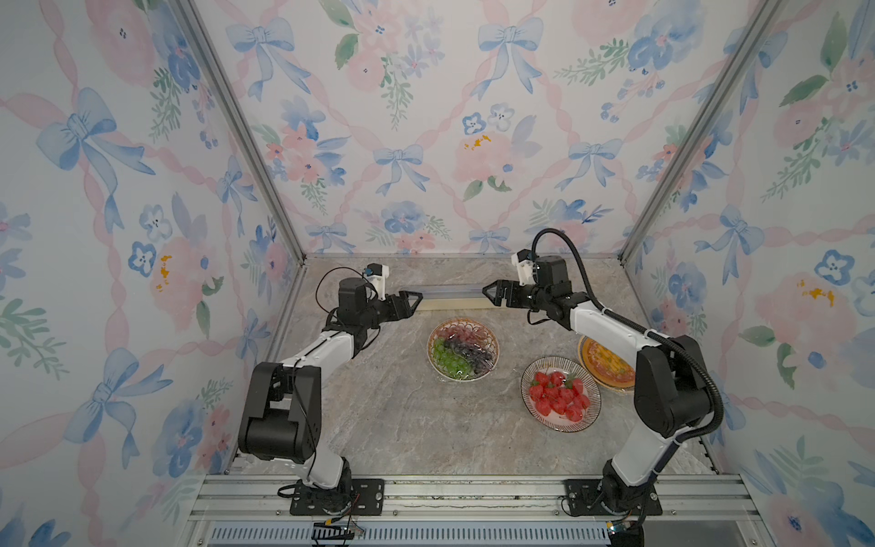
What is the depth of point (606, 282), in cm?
116.7
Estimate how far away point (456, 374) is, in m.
0.90
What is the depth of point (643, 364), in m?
0.50
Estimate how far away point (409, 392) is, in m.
0.92
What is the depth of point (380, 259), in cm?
123.2
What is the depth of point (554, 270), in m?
0.73
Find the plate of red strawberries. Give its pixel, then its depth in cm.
(561, 394), 87.1 cm
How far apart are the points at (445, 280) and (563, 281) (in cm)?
49.9
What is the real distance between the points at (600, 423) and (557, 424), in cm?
12.3
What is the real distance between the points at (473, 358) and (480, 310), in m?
0.20
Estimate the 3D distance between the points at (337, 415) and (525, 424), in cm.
48.1
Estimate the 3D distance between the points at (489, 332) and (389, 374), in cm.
31.0
